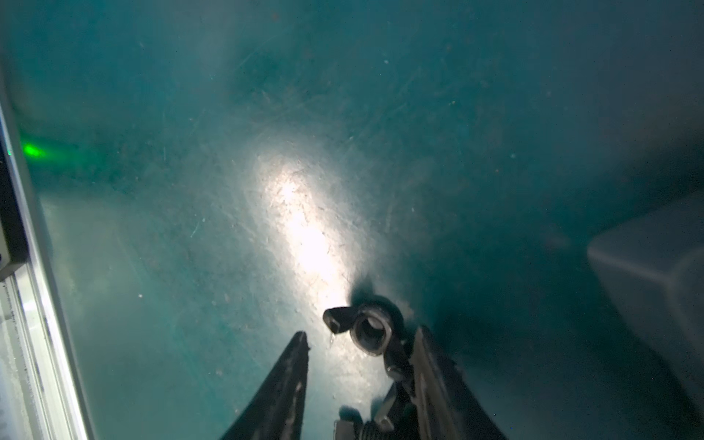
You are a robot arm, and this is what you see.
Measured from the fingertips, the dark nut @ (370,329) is 17 mm away.
